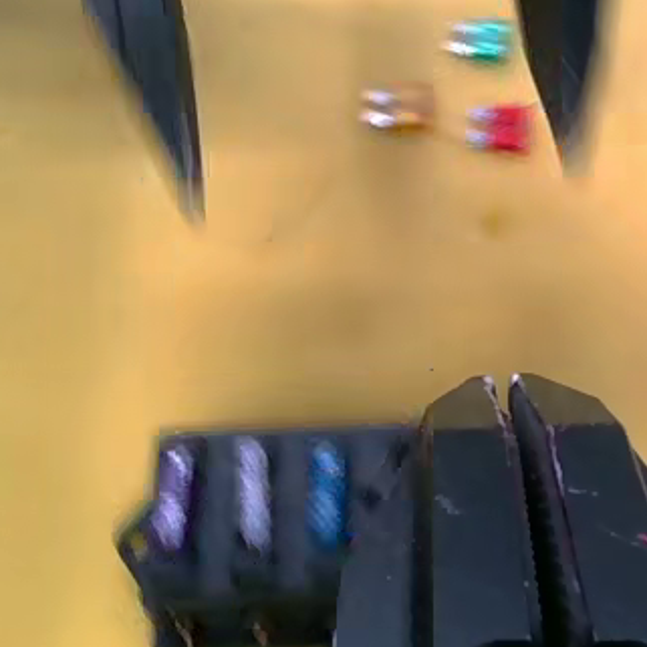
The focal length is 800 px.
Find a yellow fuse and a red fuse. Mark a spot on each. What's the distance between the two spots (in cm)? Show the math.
Yellow fuse: at (394, 109), depth: about 24.7 cm
Red fuse: at (496, 130), depth: about 24.2 cm
Gap across the image: about 3.3 cm
Depth gap = 24.7 - 24.2 = 0.5 cm
Distance = sqrt(gap across the image^2 + depth gap^2) = sqrt(3.3^2 + 0.5^2) = 3.3 cm
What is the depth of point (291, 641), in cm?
16.3
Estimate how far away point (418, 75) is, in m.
0.25
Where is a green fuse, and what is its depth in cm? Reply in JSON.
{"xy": [480, 43], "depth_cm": 25.9}
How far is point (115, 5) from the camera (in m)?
0.14
